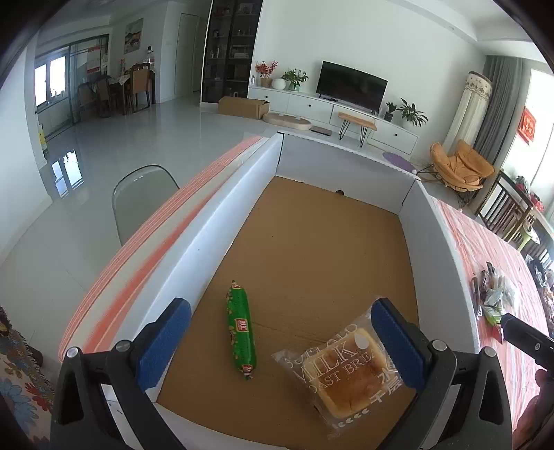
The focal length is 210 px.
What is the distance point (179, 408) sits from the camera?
0.14 metres

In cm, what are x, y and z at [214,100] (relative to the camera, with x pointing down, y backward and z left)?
(-204.0, -258.5, 96.8)

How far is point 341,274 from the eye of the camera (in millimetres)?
284

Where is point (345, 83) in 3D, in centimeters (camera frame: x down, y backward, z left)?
(-196.2, -210.4, -83.6)

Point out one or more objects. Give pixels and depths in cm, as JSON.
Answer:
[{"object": "grey chair", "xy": [142, 197], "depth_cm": 57.0}, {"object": "green sausage pack", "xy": [241, 329], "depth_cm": 19.1}, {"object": "box floor", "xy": [329, 235], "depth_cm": 33.8}, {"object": "white box", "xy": [215, 222], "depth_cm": 21.1}]

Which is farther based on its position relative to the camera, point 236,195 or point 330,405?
point 236,195

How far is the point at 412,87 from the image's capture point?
1821 mm

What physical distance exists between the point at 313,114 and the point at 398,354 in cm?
286.1

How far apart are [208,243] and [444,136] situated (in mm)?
3266

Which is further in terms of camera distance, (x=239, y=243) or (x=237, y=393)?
(x=239, y=243)

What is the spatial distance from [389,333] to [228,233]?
225 millimetres

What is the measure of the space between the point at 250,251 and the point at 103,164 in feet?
6.95

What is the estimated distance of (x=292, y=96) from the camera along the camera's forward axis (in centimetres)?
230.8

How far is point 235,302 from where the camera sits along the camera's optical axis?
208 mm

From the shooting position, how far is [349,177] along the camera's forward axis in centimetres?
40.6

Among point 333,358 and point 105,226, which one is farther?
point 105,226

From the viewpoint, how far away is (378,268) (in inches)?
12.04

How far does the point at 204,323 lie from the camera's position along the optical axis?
20.6cm
